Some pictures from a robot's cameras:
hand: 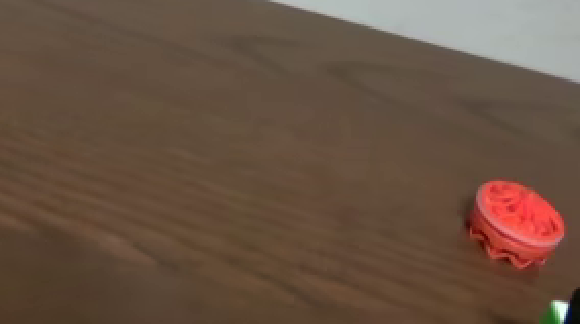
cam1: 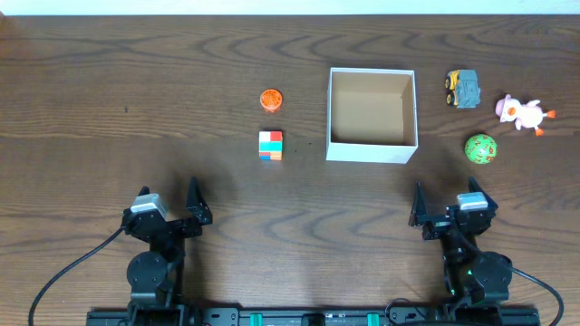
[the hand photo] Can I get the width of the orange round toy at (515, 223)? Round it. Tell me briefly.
5 cm, roughly.
